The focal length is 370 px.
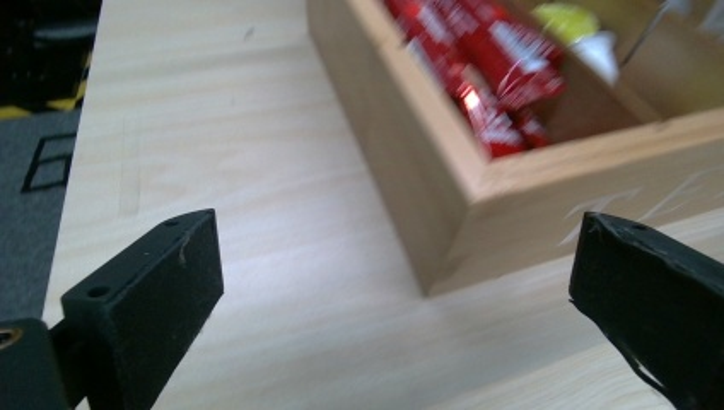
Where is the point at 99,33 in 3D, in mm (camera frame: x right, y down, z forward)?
(-199, -131, 279)

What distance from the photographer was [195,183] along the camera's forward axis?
19.8cm

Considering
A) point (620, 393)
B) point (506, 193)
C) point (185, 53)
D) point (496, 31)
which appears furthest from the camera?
point (185, 53)

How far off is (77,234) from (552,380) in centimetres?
22.2

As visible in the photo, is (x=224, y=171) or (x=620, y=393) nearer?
(x=620, y=393)

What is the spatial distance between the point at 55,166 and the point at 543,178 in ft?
4.044

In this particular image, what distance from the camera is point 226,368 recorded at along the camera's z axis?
0.477ft

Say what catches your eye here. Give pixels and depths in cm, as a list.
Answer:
- packed sachets [487,58]: 15.9 cm

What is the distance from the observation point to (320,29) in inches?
9.71

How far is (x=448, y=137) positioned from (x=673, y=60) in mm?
148

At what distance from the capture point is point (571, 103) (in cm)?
16.1

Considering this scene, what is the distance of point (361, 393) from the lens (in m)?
0.142

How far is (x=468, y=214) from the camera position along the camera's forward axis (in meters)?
0.112

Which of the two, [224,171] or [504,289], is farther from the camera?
[224,171]

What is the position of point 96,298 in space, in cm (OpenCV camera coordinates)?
(-4.1, 1.4, 5.6)

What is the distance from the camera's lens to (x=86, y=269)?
167mm

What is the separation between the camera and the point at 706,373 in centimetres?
6.0

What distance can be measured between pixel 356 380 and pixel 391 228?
0.072 m
